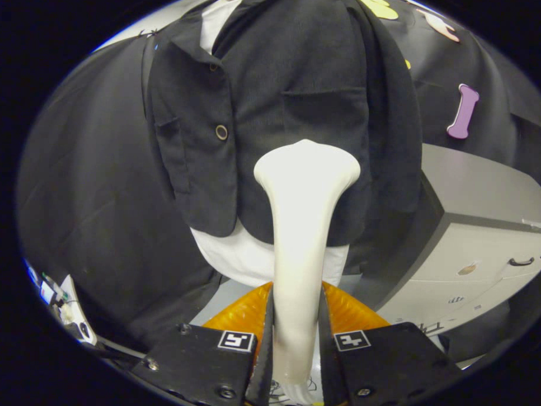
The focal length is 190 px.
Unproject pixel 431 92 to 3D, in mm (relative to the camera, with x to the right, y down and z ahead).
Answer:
(517, -452, 342)

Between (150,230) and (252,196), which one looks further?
(150,230)

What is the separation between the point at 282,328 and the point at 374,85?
302 mm

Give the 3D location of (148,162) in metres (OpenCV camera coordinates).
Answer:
(-0.601, -0.220, 0.751)

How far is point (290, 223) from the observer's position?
12.8cm

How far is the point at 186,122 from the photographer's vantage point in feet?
0.78

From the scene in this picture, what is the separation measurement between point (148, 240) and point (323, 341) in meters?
1.06

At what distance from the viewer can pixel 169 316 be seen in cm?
95.0

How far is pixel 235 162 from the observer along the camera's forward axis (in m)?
0.24

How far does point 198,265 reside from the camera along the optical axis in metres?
1.16

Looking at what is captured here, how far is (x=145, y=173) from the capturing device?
0.76 metres

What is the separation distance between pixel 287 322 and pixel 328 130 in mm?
206

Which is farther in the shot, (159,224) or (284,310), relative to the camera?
(159,224)

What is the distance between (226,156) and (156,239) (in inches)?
36.19

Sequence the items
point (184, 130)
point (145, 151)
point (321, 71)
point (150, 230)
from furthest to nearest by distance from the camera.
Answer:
1. point (150, 230)
2. point (145, 151)
3. point (184, 130)
4. point (321, 71)

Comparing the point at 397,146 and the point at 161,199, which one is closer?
the point at 397,146

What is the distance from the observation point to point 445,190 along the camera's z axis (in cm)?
16.0

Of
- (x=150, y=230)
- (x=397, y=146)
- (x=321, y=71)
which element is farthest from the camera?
(x=150, y=230)

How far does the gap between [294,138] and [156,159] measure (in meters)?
0.30

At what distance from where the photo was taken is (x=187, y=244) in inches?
41.74

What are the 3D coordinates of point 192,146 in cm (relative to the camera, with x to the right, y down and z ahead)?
(-11.9, -9.6, 25.4)

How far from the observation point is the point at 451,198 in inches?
5.71

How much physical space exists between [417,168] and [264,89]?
224mm
